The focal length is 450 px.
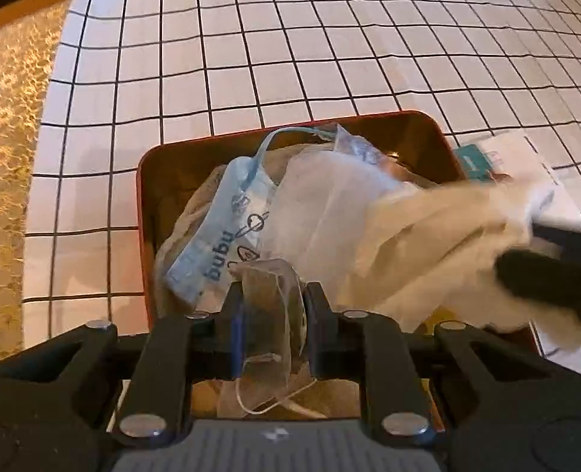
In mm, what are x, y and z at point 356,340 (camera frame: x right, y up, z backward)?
(15, -25, -102)

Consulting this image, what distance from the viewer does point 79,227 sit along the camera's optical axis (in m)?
0.278

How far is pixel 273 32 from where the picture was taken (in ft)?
1.270

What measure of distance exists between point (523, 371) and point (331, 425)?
4.2 cm

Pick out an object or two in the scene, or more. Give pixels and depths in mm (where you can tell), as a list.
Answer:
- red-brown tray [159,171]: 249 mm
- white bag [321,200]: 231 mm
- cream cloth [434,242]
- paper leaflet [518,159]: 311 mm

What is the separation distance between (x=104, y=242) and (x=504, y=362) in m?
0.256

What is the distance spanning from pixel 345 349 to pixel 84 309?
0.206 metres

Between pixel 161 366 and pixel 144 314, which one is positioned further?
pixel 144 314

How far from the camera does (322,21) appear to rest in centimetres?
40.1

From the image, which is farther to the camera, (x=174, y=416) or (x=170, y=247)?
(x=170, y=247)

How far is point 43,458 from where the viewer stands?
0.165 feet

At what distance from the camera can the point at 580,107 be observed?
0.382 meters

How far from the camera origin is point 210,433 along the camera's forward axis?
2.49 inches

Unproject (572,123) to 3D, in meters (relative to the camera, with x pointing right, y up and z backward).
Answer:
(0.280, 0.102, -0.368)

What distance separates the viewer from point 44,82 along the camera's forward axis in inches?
13.44

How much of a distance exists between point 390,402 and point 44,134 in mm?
328

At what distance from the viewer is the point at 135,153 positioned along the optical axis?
0.314 m
